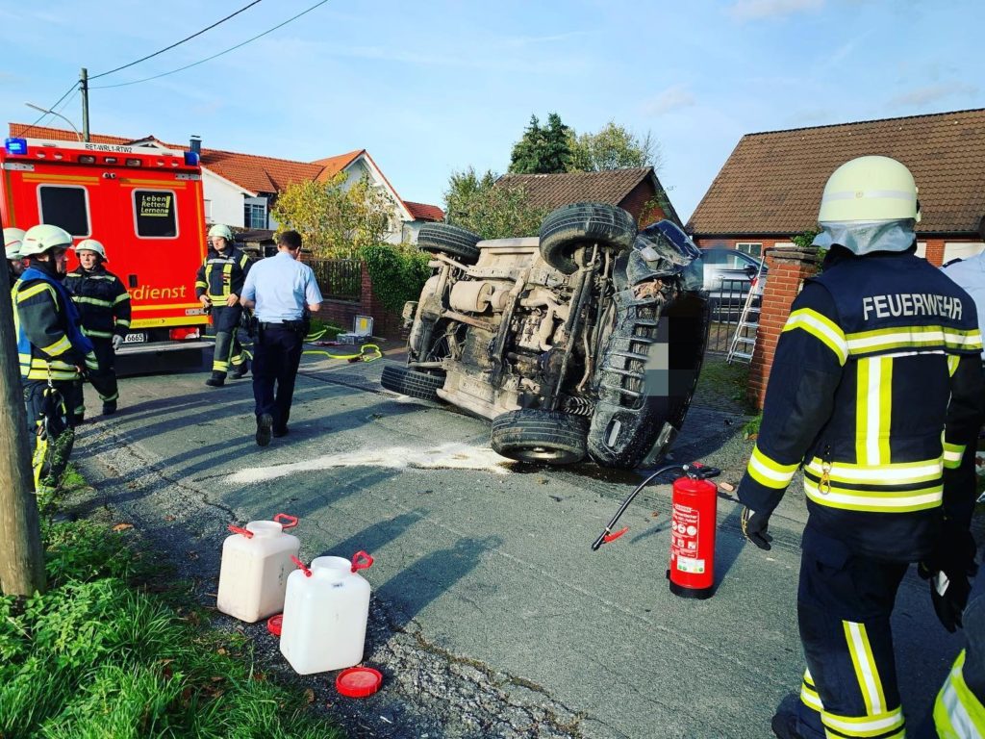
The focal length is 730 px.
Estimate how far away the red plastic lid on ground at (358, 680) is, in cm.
292.8
